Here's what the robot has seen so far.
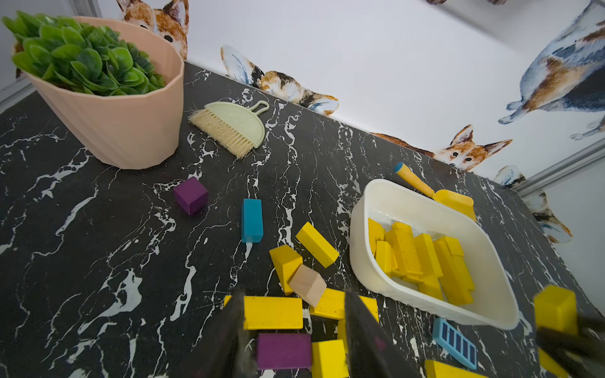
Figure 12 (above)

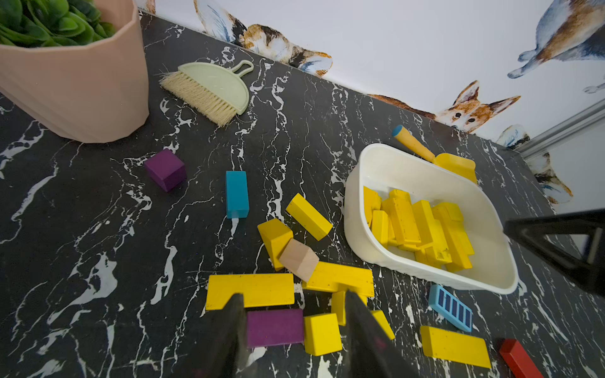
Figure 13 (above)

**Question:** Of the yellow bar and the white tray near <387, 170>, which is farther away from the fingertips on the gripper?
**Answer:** white tray

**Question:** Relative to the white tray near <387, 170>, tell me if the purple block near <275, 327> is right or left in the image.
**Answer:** left

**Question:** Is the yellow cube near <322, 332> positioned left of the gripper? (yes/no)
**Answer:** No.

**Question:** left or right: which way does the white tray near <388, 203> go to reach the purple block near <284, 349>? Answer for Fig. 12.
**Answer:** left

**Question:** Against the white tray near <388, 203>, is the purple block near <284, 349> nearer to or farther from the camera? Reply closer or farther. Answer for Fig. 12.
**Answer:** closer

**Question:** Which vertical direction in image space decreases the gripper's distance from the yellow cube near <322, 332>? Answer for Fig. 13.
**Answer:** down

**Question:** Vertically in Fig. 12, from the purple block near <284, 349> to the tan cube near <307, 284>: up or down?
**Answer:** up

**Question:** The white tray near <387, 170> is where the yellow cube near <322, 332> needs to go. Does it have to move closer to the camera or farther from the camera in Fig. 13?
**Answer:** farther

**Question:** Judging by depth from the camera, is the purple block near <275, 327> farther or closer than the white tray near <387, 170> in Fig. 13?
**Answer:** closer

